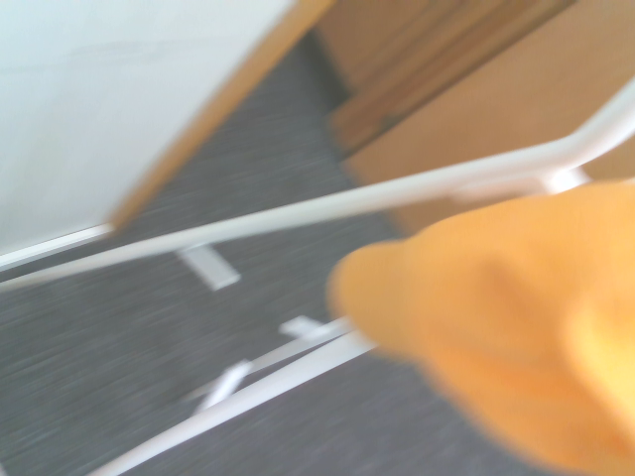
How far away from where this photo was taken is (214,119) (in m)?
1.312
